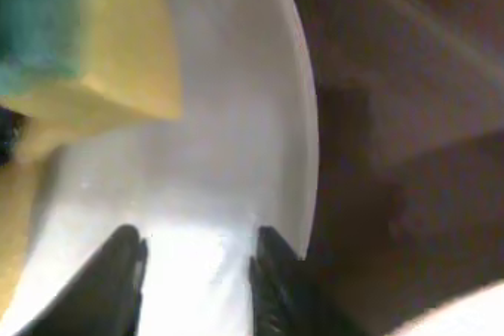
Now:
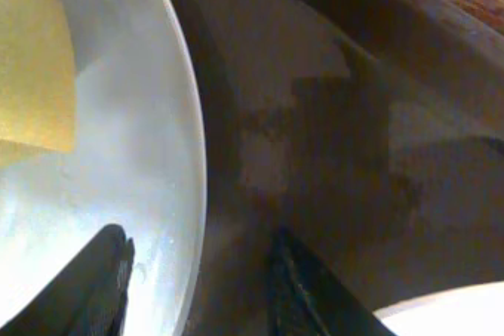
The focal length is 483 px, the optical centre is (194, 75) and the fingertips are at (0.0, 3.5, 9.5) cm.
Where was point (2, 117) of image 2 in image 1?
[119, 76]
